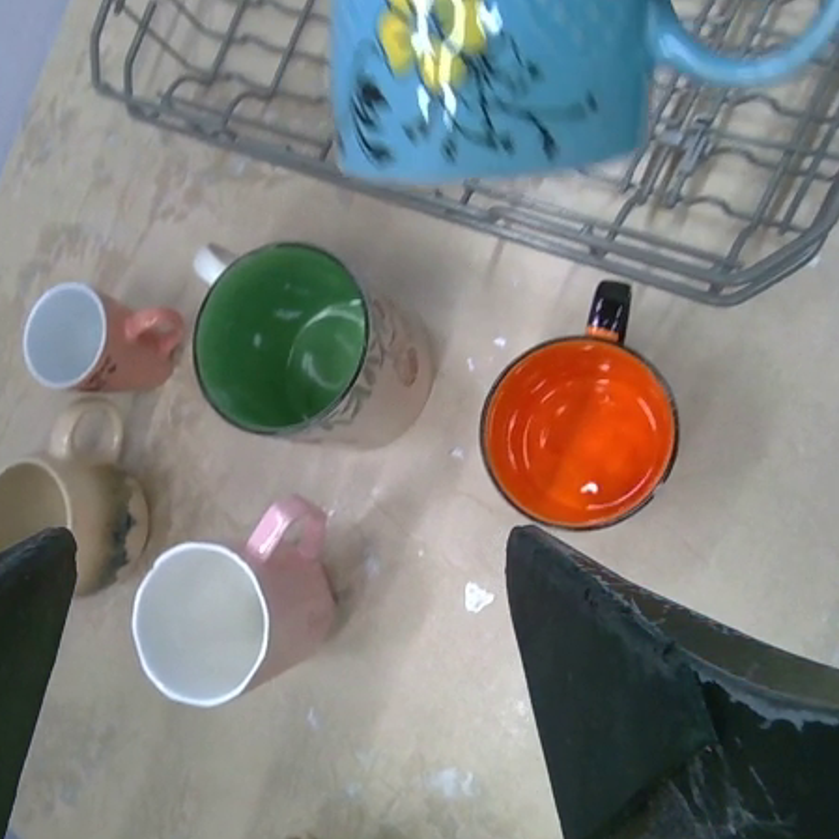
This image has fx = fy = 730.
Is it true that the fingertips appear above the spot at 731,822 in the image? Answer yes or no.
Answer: Yes
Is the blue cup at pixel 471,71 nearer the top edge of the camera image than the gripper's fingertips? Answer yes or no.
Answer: Yes
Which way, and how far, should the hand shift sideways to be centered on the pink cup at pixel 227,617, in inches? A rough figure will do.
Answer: left: 2
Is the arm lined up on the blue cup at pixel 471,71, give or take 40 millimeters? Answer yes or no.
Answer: No
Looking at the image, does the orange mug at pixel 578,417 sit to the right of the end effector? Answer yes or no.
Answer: Yes
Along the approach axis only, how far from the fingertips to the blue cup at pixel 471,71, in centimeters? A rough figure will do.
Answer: 8
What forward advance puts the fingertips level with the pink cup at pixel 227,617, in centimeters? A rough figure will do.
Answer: 13
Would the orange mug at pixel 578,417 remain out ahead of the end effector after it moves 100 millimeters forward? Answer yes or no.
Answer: Yes
